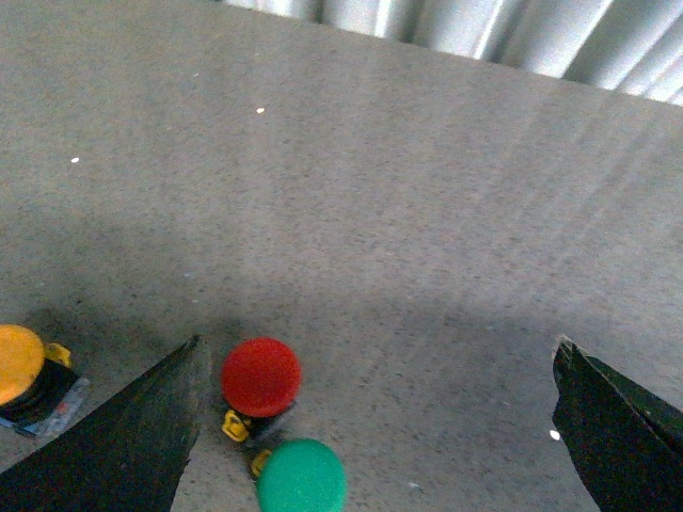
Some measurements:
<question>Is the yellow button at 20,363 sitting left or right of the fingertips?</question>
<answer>Easy: left.</answer>
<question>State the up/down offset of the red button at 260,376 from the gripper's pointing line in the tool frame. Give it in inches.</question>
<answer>2.9 inches down relative to the gripper axis.</answer>
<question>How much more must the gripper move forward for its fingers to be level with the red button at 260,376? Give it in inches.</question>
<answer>Looks like 2.6 inches.</answer>
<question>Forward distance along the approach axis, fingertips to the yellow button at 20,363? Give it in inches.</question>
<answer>Roughly 2.3 inches.</answer>
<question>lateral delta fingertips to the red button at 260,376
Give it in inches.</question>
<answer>1.8 inches left.</answer>
